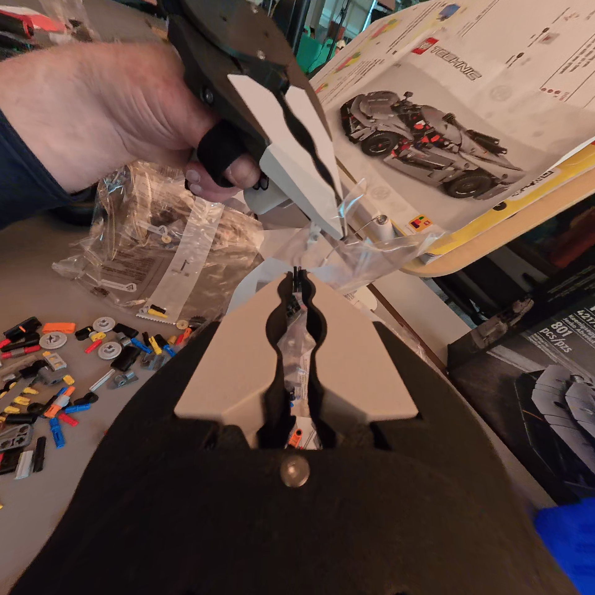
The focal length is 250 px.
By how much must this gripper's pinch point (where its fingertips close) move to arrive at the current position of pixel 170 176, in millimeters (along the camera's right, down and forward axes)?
(-191, -167, 223)

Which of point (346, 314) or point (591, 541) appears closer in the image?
point (346, 314)

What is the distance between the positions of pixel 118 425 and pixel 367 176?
30.7cm

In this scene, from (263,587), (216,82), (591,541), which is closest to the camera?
(263,587)

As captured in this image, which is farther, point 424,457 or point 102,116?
point 102,116

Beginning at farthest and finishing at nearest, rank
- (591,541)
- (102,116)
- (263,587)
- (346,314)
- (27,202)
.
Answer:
(591,541)
(27,202)
(102,116)
(346,314)
(263,587)

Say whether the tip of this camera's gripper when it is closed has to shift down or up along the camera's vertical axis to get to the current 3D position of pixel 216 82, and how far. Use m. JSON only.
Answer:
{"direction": "up", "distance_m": 0.090}

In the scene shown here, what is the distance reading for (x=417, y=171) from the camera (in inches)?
10.49

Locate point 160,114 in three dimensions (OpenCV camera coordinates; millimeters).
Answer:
(-85, -113, 155)

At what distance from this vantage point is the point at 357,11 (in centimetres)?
377.5

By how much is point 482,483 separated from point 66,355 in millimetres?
315

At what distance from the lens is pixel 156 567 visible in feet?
0.125

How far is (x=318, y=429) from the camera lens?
10.27 inches

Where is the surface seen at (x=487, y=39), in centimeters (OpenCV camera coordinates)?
(23.9, -32.5, 31.5)

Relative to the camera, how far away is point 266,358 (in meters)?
0.079

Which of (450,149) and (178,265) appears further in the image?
(178,265)

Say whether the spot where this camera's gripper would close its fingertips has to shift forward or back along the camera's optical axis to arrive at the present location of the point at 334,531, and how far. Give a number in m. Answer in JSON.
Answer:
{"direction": "back", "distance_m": 0.111}

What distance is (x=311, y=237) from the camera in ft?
0.530

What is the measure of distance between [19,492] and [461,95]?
1.728 ft

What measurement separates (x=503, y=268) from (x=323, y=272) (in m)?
1.215

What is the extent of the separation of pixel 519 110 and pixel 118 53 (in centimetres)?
34.8

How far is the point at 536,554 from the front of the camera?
0.043 metres

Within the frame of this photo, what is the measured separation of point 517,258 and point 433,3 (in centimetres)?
95.7

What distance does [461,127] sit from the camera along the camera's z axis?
10.41 inches

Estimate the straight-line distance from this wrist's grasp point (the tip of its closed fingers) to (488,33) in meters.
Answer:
0.435

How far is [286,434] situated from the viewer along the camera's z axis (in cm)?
24.0

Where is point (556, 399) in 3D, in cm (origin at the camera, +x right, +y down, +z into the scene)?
(31.3, 12.4, 30.2)
